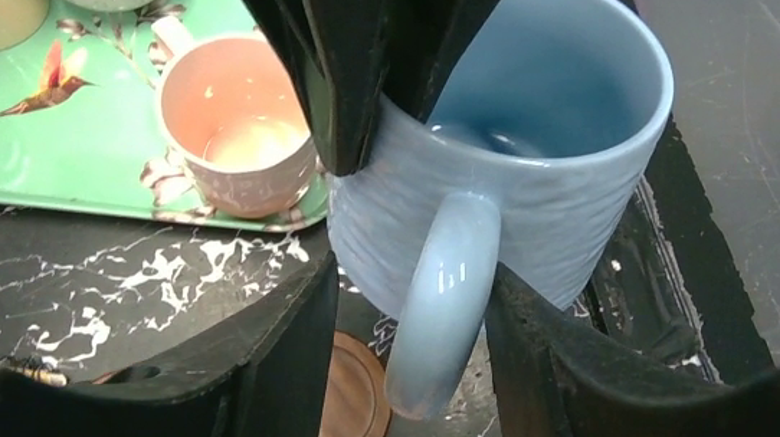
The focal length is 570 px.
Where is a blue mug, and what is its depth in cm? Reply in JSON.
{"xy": [523, 167], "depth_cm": 12.9}
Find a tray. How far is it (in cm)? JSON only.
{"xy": [91, 155], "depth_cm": 37.2}
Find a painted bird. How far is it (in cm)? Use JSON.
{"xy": [59, 81], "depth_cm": 38.7}
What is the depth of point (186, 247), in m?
0.365
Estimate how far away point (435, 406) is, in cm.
13.2
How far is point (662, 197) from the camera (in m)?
0.435
